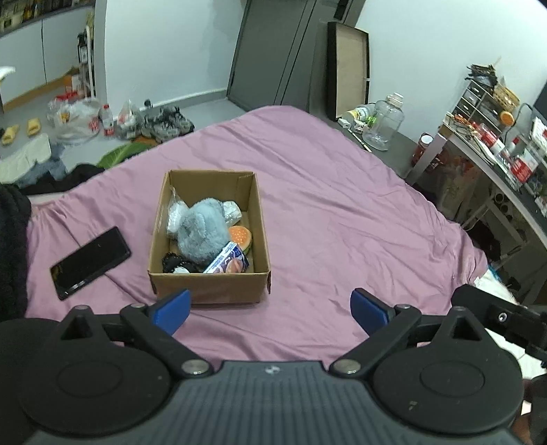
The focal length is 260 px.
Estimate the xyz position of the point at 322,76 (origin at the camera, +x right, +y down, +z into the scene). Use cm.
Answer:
(18.6, -55.2, 85.9)

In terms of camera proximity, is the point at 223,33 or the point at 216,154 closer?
the point at 216,154

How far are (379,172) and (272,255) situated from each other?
452mm

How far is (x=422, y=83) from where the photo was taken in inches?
35.81

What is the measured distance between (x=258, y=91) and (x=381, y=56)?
870 millimetres

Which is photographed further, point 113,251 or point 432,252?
point 432,252

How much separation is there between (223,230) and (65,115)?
4.214 ft

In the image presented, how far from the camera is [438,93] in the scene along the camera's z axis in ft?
2.88

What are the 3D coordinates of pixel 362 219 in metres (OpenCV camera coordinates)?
(0.199, -0.007, 0.553)

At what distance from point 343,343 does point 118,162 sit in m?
1.25

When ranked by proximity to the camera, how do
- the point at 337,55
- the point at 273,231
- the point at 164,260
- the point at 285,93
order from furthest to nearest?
the point at 285,93 → the point at 337,55 → the point at 273,231 → the point at 164,260

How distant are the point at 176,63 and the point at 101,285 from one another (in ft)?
4.68

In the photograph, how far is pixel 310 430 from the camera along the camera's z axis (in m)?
0.04

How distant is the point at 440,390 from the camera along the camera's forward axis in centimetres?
4.2

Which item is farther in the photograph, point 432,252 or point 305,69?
point 305,69

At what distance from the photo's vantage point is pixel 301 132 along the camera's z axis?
2.422 feet

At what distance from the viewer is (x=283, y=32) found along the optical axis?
48.15 inches

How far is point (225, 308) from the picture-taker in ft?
1.18

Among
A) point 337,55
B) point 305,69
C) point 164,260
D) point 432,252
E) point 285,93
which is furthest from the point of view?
point 285,93

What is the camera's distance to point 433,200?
1.05 m

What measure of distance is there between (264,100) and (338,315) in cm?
154.0

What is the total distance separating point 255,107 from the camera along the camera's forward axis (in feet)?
5.44

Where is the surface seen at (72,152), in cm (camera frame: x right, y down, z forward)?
(-109.6, -39.1, 106.2)
